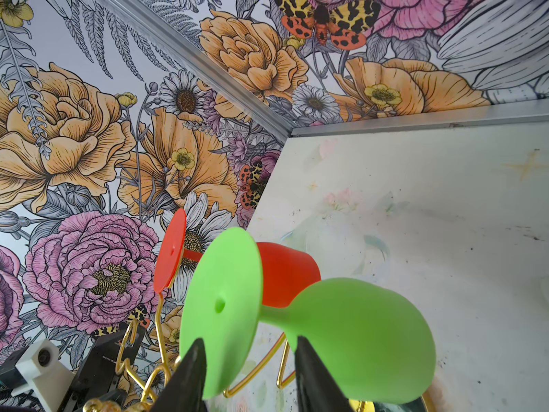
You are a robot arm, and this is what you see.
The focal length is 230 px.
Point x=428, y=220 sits 354 mm from the camera.
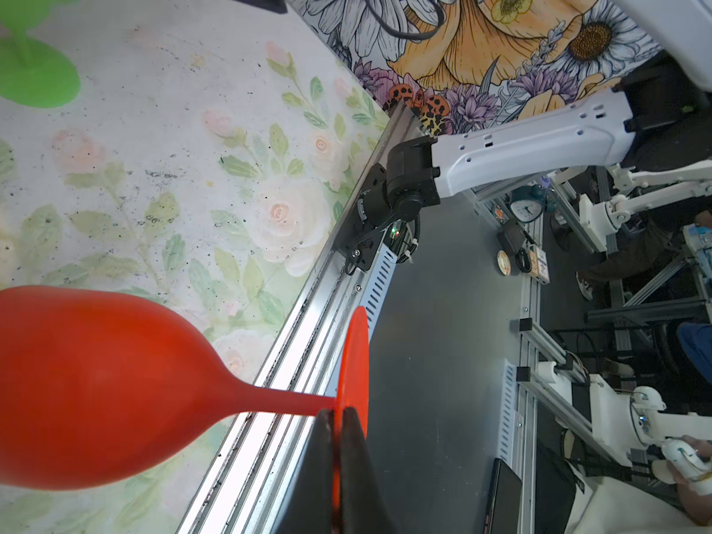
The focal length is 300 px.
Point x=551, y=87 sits 573 mm from the camera.
